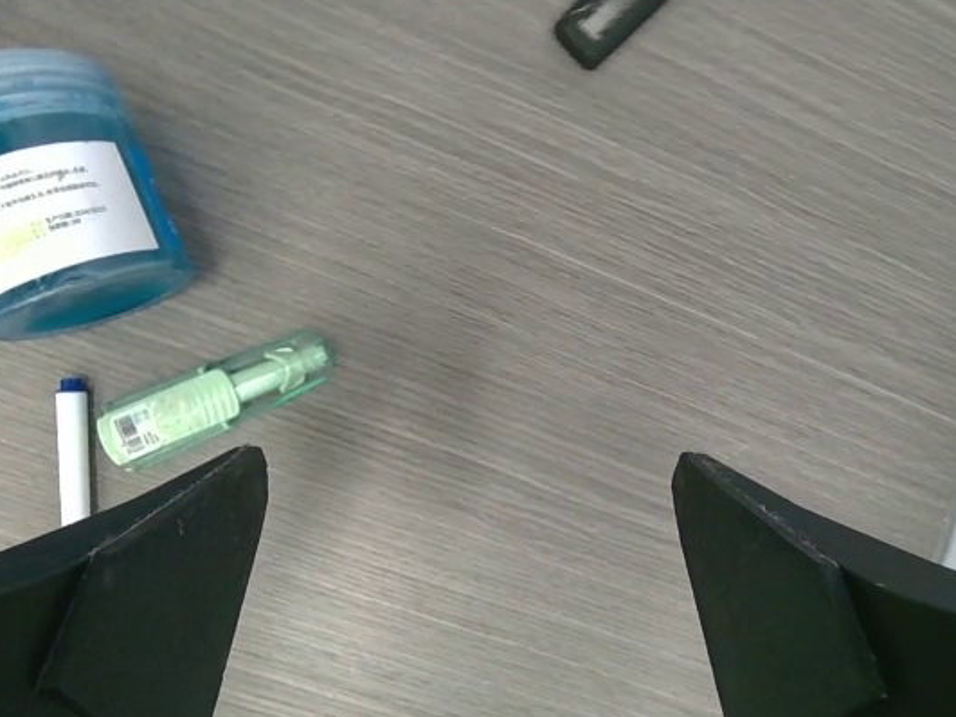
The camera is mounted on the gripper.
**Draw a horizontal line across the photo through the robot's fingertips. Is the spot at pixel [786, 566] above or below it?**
In the photo, the spot at pixel [786, 566] is below the robot's fingertips.

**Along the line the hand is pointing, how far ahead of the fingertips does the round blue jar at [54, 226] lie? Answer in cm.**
Close to 8.1 cm.

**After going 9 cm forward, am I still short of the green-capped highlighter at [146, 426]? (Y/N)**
N

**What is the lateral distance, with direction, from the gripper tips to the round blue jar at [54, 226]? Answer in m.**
It comes to 0.121 m left.

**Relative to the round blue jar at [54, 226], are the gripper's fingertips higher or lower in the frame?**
In the frame, the gripper's fingertips appear lower than the round blue jar at [54, 226].

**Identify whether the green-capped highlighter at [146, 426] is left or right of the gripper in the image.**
Should be left.

